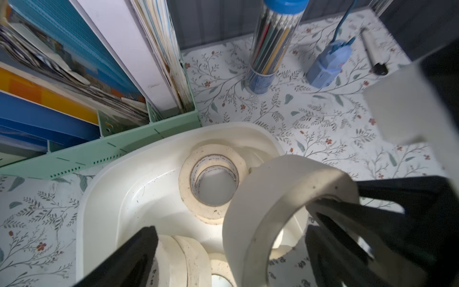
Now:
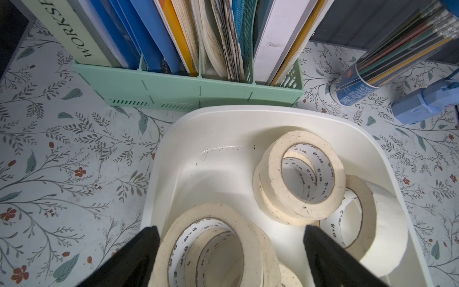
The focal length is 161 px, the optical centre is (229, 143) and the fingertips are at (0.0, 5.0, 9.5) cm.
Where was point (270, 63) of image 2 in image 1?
[165, 95]
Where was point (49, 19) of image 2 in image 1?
out of view
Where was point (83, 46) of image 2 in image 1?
out of view
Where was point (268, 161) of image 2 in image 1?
[179, 183]
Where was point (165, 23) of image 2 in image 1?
[52, 109]
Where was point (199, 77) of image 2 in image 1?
[101, 137]
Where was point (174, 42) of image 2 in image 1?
[73, 117]
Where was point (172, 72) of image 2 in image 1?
[84, 138]
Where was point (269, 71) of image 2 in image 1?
[171, 100]
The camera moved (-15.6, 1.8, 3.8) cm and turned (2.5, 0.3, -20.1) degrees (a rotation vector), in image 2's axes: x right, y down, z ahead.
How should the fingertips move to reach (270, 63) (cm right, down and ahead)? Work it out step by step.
Match in image 1: (165, 95)
Lens distortion: small
Without the rotation = (165, 95) rotated by (-2.5, -0.3, 20.1) degrees = (184, 83)
Parallax in x = 184 - 270 = -86 px
Pixels from centre = 184 - 229 = -45 px
Depth = (focal length * move right - pixels from centre * move ahead) / parallax = (161 * (-15.6) - (-45) * 3.8) / (-86) = (-2511.6 - (-171)) / (-86) = -2340.6 / (-86) = 27.2 cm
Right of the camera ~ 6.9 cm
Down from the camera ~ -12.5 cm
Offset = (right, down, depth) - fingertips = (6.9, -12.5, 27.2) - (0.0, 5.0, 9.5) = (6.9, -17.5, 17.7) cm
Would closing now pinch that exact spot? no
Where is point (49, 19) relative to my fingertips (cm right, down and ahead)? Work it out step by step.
Match in image 1: out of view, so can't triangulate
Depth ~ 16.2 cm
Right of the camera ~ -18.1 cm
Down from the camera ~ -11.7 cm
Offset = (right, down, depth) - fingertips = (-18.1, -11.7, 16.2) - (0.0, 5.0, 9.5) = (-18.1, -16.7, 6.7) cm
Would closing now pinch that exact spot? no
